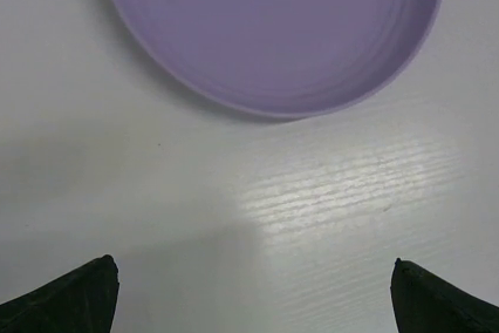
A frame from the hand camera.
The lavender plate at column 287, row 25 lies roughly eighteen centimetres from the fingertips.
